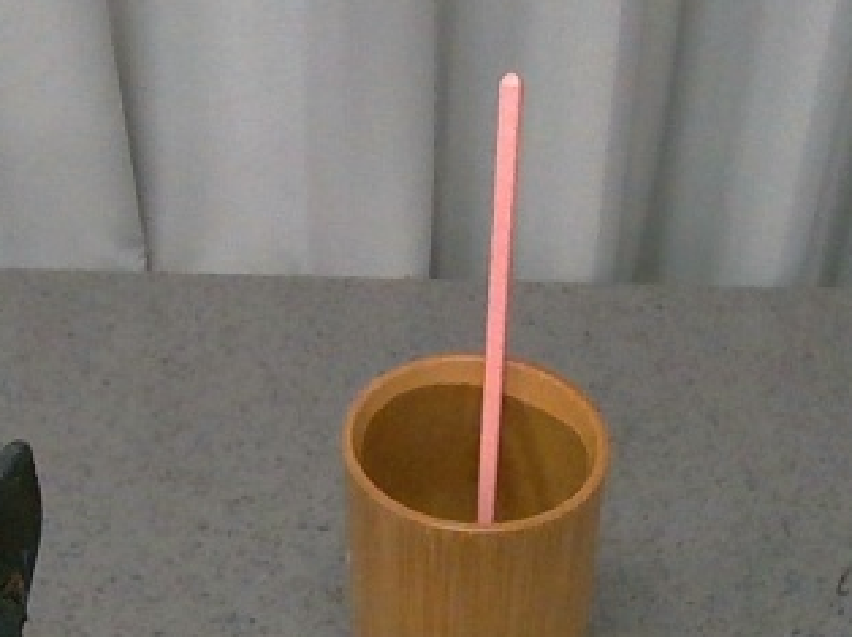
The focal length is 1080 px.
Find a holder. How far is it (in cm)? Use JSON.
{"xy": [476, 581], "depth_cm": 31.3}
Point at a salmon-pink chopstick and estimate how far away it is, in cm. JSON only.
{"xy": [497, 277], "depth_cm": 36.1}
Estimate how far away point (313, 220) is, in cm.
62.5
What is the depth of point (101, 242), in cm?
64.1
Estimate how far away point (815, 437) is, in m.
0.523
